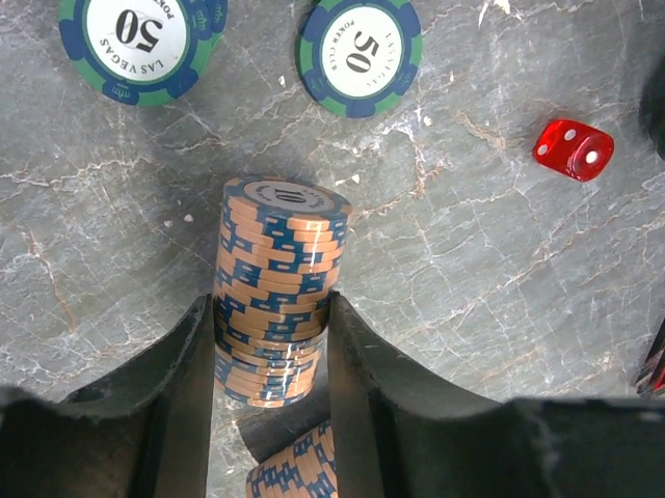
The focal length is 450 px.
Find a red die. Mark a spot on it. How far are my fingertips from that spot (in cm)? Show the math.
Where the fingertips would meet: pixel (274, 306), depth ≈ 14.9 cm
Red die: pixel (575, 147), depth ≈ 15.6 cm
Ahead = object depth - fingertip depth = 15.6 - 14.9 = 0.7 cm
Right of the fingertips ≈ 10.5 cm
Down from the fingertips ≈ -5.5 cm
Total distance = √(ahead² + right² + down²) = √(0.7² + 10.5² + (-5.5)²) = 11.9 cm
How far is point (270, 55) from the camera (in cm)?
13.8
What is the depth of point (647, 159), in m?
0.180
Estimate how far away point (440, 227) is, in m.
0.177
